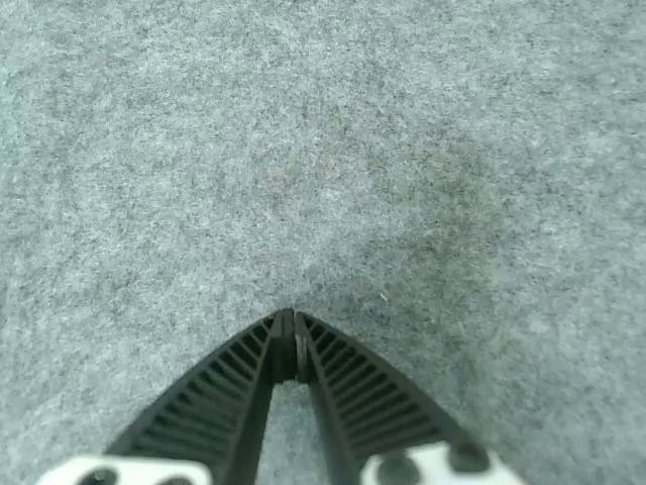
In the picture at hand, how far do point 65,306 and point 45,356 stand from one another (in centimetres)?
1.8

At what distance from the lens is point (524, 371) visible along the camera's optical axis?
156mm

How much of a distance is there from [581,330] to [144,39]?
0.21 metres

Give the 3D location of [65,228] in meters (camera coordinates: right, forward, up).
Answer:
(-0.097, 0.173, 0.006)

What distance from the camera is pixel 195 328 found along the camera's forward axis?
16.0 cm

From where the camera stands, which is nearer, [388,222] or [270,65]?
[388,222]

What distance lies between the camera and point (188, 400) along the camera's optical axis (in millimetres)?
92

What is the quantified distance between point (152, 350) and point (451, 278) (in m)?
0.11

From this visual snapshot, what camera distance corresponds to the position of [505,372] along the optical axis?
15.5cm

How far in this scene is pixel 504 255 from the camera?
16.9 cm

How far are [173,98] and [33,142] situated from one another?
58mm

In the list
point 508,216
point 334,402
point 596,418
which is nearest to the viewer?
point 334,402

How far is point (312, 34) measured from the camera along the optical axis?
0.20 m

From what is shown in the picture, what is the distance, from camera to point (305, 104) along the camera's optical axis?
7.54 inches

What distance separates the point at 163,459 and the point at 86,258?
0.384 feet

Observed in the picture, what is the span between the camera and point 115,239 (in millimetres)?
172

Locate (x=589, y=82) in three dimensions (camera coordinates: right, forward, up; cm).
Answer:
(11.4, 19.5, 6.9)

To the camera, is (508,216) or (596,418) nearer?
(596,418)

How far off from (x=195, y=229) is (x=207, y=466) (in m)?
0.11

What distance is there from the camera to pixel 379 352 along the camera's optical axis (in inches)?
6.21

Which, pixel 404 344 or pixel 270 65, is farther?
pixel 270 65

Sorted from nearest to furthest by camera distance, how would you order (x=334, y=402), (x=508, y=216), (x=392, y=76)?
1. (x=334, y=402)
2. (x=508, y=216)
3. (x=392, y=76)

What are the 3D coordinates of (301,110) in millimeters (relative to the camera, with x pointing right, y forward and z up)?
(-9, 190, 56)
